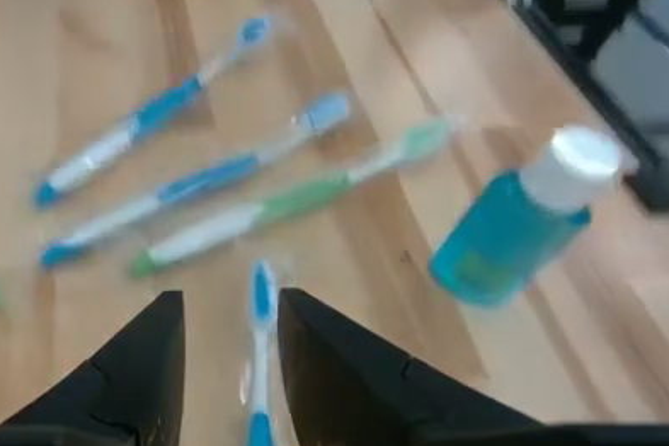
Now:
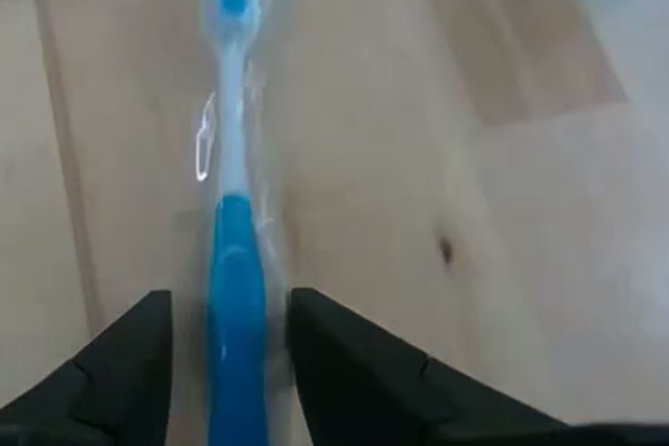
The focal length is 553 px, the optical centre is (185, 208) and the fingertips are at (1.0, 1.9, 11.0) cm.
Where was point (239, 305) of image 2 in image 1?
out of view
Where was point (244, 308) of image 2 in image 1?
out of view
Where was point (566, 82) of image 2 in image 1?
[452, 364]
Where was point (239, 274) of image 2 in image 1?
out of view
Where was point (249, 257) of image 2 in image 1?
out of view
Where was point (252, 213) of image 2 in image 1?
[270, 425]
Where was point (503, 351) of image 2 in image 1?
out of view
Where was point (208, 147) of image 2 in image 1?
[248, 386]
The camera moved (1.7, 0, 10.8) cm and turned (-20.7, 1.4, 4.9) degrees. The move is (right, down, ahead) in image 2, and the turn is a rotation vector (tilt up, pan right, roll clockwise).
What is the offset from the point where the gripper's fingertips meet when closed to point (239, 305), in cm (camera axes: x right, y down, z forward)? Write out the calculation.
Same point in image 1: out of view, so can't triangulate
Depth ~ 10.7 cm
Right of the camera = (x - centre x) * depth / focal length = (239 - 185) * 10.7 / 553 = 1.0 cm
Down from the camera = (y - centre y) * depth / focal length = (305 - 208) * 10.7 / 553 = 1.9 cm
From the fingertips = (right, down, depth) - fingertips = (1.0, 1.9, 10.7) - (1.0, 1.9, 11.0) = (0.0, 0.0, -0.3) cm
Would the fingertips close on that exact spot? yes
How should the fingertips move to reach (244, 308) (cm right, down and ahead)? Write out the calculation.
Same point in image 1: out of view, so can't triangulate
Depth ~ 10.7 cm
Right of the camera = (x - centre x) * depth / focal length = (244 - 185) * 10.7 / 553 = 1.1 cm
Down from the camera = (y - centre y) * depth / focal length = (308 - 208) * 10.7 / 553 = 1.9 cm
From the fingertips = (right, down, depth) - fingertips = (1.1, 1.9, 10.7) - (1.0, 1.9, 11.0) = (0.1, 0.0, -0.3) cm
Would the fingertips close on that exact spot? yes
